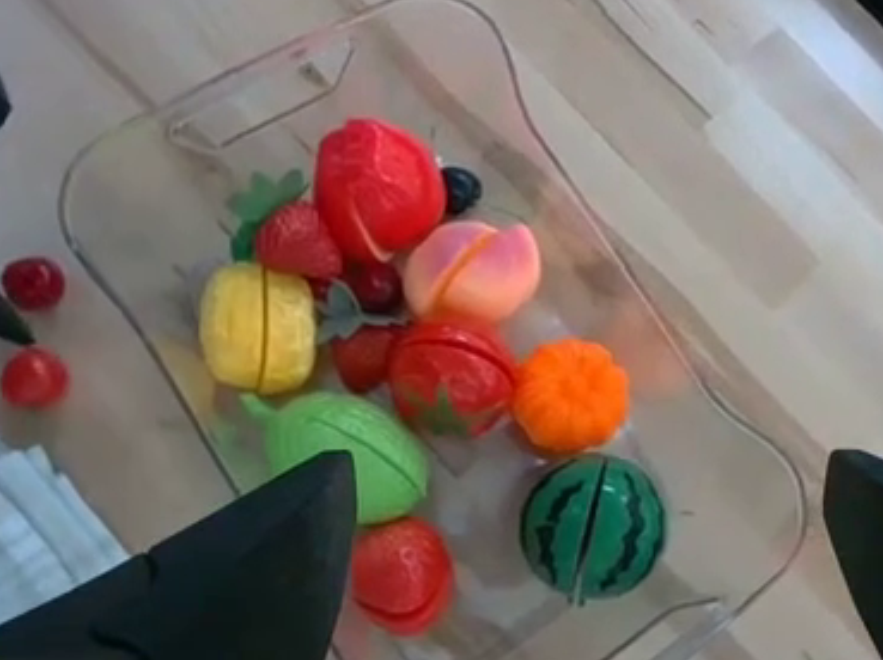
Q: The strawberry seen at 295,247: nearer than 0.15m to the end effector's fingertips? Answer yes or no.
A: no
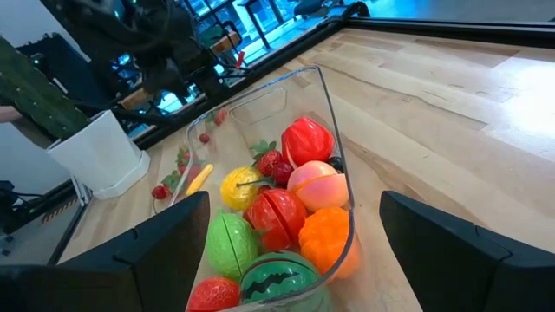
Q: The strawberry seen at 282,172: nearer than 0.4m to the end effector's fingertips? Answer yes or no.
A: yes
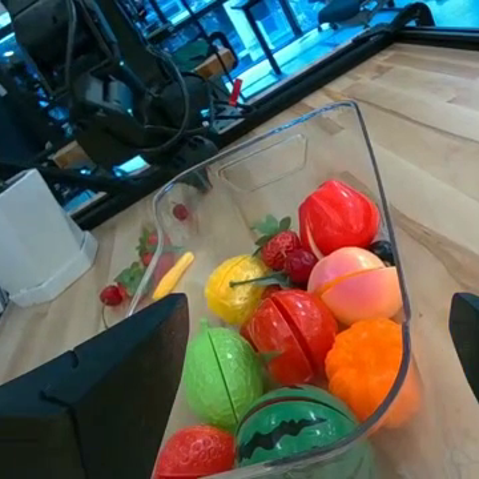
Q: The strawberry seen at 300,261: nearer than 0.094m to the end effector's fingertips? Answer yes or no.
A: no
